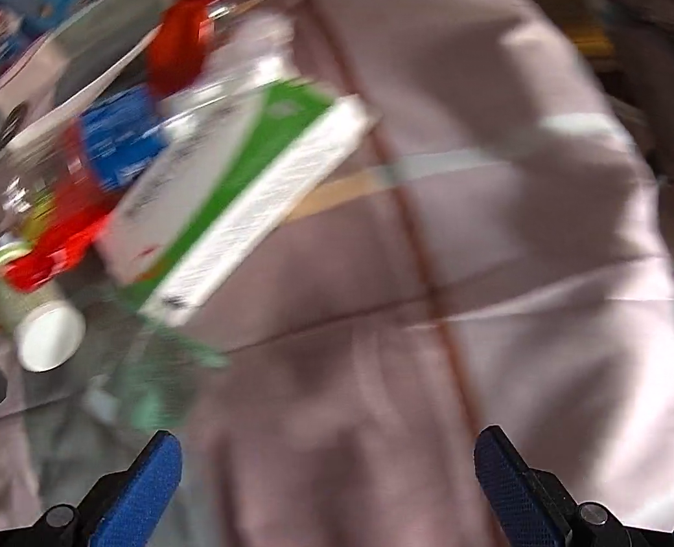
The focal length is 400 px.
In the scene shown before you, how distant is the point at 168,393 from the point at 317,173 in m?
0.144

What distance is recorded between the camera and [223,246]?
0.196 m

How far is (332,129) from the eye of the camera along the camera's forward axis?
0.667ft

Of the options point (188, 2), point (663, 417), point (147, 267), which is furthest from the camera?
point (188, 2)

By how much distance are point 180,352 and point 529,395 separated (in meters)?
0.176

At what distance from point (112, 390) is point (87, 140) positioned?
0.151m

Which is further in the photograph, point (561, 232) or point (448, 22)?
point (448, 22)

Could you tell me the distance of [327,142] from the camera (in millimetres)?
205

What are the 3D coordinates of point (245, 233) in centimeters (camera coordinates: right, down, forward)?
(-4.7, -2.1, 20.1)

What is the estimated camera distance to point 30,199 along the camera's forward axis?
19.3 centimetres

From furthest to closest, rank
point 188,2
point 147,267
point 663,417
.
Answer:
point 188,2 → point 147,267 → point 663,417

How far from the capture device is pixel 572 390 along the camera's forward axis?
0.141 m

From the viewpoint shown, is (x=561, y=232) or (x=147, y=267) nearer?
(x=561, y=232)

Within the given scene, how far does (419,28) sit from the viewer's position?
217mm

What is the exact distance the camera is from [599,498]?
0.407 ft

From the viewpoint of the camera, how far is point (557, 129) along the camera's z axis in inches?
6.85

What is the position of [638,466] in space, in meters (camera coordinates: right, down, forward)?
(0.137, 0.080, 0.125)

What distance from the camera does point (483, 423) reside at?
6.10 inches

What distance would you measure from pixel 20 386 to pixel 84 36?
41.1cm

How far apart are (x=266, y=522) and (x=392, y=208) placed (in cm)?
16.7

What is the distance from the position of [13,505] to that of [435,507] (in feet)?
1.041

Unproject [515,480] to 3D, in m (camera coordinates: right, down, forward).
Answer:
(0.043, 0.047, 0.078)

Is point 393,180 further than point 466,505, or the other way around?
point 393,180
